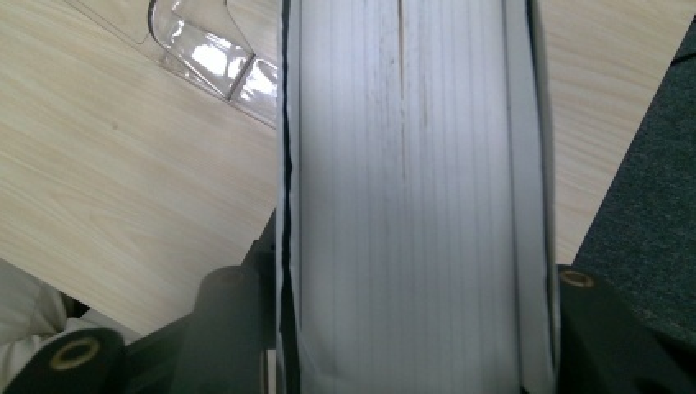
**I want the one farther from the camera, the point at (x=608, y=145) or the point at (x=516, y=235).**
the point at (x=608, y=145)

**depth from camera for the point at (x=380, y=278)
A rough figure will do. Say it as you would aloud.**
six centimetres

**camera to the point at (x=320, y=222) distance pls
A rough figure will do. Say it as you would aloud.**
seven centimetres

**What distance is the point at (x=317, y=306) from the camera at? A rough figure will do. Say it as you would aloud.**
seven centimetres

**is the point at (x=358, y=41) closer than 4 centimetres to the camera
Return a boolean.**
false

